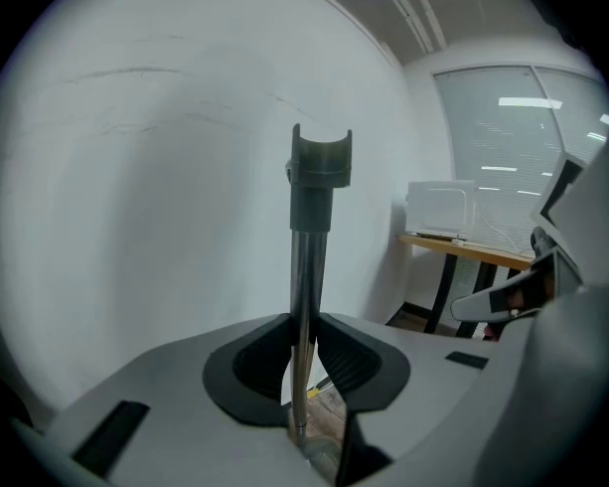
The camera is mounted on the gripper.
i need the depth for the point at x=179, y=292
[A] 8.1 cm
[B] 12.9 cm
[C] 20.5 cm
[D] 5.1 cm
C

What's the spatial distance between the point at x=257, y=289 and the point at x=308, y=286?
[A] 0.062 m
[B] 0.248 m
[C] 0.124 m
B

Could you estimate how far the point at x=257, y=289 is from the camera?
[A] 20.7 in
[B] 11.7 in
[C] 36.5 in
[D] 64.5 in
B

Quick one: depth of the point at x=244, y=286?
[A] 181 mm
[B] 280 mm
B

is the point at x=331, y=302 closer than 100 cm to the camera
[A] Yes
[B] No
A

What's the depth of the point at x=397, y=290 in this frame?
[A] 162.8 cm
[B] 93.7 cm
B

